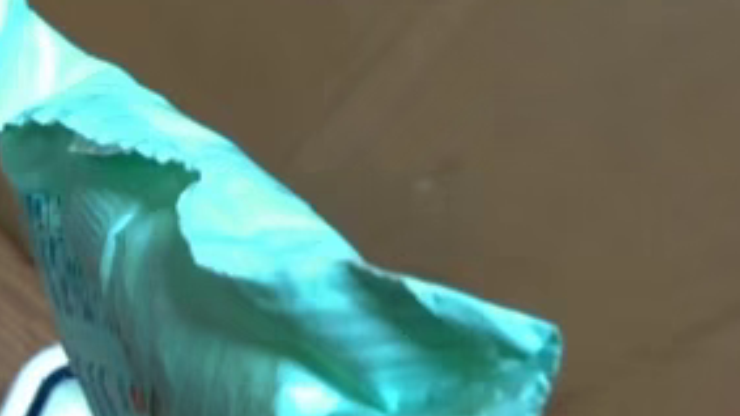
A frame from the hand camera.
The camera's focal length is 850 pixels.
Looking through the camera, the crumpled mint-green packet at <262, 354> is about 0.077 m away.
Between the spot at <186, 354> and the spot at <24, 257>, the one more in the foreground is the spot at <186, 354>.
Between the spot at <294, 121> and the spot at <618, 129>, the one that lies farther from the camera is the spot at <294, 121>.
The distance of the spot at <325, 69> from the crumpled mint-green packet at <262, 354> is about 0.234 m.
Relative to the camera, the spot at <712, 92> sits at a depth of 0.243 m.
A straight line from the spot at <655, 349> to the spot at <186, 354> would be 0.245 m long.
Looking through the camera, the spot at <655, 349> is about 0.295 m away.
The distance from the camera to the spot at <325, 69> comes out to 0.302 m.
